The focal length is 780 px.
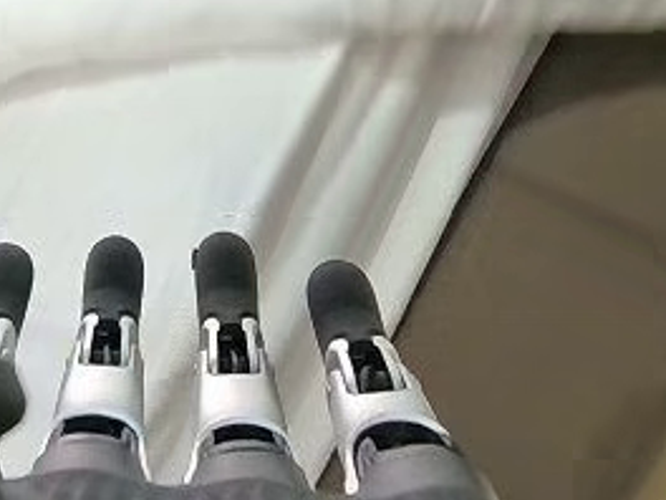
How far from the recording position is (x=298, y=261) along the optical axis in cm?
57.3

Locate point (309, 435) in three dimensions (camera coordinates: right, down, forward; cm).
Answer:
(-2.1, 12.9, 60.7)

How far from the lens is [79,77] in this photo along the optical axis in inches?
28.35

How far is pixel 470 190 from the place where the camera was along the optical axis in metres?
0.614

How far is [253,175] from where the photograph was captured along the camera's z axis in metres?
0.559

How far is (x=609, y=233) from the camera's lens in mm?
565

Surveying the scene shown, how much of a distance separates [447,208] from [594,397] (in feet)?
0.472

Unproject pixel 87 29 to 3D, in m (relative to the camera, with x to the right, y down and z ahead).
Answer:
(-0.215, -0.197, 0.670)

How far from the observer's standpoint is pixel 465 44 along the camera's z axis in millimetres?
560

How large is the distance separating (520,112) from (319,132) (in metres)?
0.143

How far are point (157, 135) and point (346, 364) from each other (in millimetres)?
518

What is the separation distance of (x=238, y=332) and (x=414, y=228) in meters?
0.451

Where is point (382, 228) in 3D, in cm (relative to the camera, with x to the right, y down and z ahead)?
(3.2, -1.7, 59.6)

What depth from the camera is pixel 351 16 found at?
0.531 metres

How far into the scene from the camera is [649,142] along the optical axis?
0.564m

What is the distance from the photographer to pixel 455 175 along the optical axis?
60.7 cm

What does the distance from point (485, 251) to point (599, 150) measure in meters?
0.095

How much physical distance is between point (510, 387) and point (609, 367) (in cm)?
5.6
